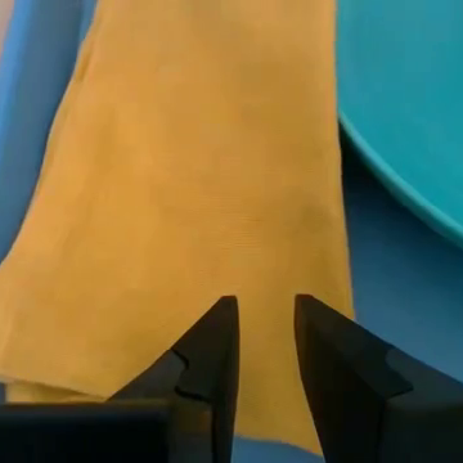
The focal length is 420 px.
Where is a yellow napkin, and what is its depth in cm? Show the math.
Pixel: (184, 216)
Opposite edges: (41, 177), (343, 229)
Span in pixels = √((343 - 41)² + (229 - 177)²) = 306 px
Real span ≈ 10.6 cm
Depth = focal length × real span / span in pixels = 420 × 10.6 / 306 = 14.5 cm
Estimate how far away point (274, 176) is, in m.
0.135
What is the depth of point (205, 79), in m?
0.153
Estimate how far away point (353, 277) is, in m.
0.135
